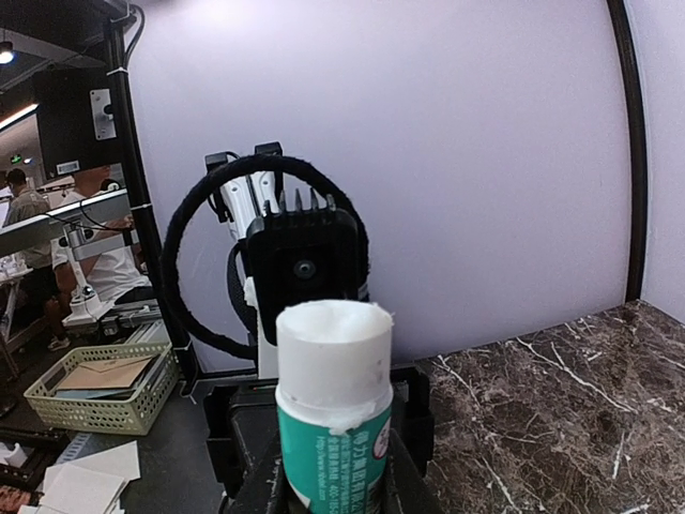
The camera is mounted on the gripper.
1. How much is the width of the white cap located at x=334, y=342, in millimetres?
Something like 19mm.
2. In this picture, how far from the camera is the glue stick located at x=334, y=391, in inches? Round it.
2in.
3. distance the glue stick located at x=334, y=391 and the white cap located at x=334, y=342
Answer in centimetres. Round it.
It's about 1cm.
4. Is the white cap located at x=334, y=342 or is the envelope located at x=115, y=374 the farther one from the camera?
That would be the envelope.
